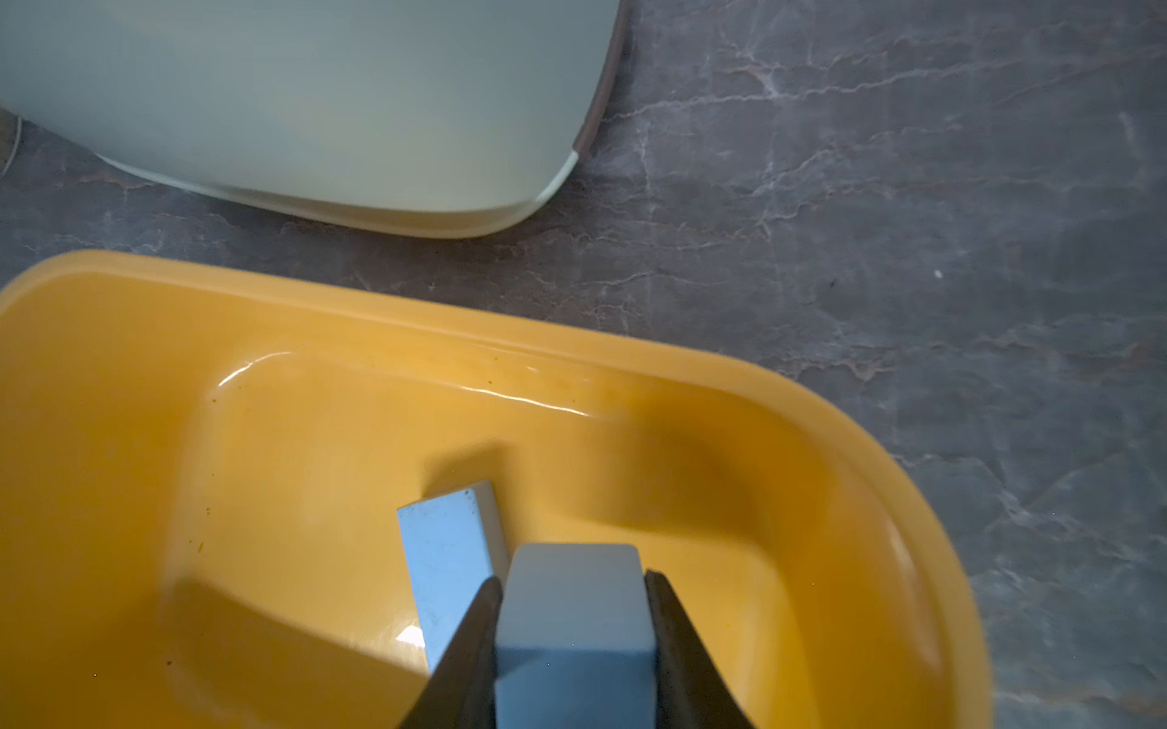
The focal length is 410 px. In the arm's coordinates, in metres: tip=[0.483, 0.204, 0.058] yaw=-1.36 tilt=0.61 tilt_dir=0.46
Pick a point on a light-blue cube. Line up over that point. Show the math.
Light-blue cube: at (571, 632)
Spot straight below the gripper: (573, 595)
Gap right in the picture ≈ 0.003 m
Gap up in the picture ≈ 0.001 m
Picture right, in the arm's axes = (cos(yaw), sin(yaw)) = (cos(-1.36), sin(-1.36)) = (0.209, -0.978)
Picture up, in the arm's axes = (-sin(yaw), cos(yaw)) = (0.978, 0.209)
Move = gap right · picture right + gap up · picture up = 0.003 · (0.209, -0.978) + 0.001 · (0.978, 0.209) = (0.002, -0.003) m
Goal = tip + move = (0.483, 0.204) + (0.002, -0.003) = (0.485, 0.201) m
Length of the move = √(0.002² + (-0.003)²) = 0.004 m
Lined up before moving (within 0.02 m)? 0.004 < 0.02, so yes
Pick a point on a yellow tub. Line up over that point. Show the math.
Yellow tub: at (441, 322)
Spot straight below the gripper: (573, 595)
Gap right in the picture ≈ -0.023 m
Gap up in the picture ≈ 0.056 m
Picture right, in the arm's axes = (cos(yaw), sin(yaw)) = (cos(-1.36), sin(-1.36)) = (0.209, -0.978)
Picture up, in the arm's axes = (-sin(yaw), cos(yaw)) = (0.978, 0.209)
Move = gap right · picture right + gap up · picture up = -0.023 · (0.209, -0.978) + 0.056 · (0.978, 0.209) = (0.050, 0.034) m
Goal = tip + move = (0.483, 0.204) + (0.050, 0.034) = (0.533, 0.238) m
Length of the move = √(0.050² + 0.034²) = 0.060 m
Lined up before moving (within 0.02 m)? 0.060 ≥ 0.02, so no
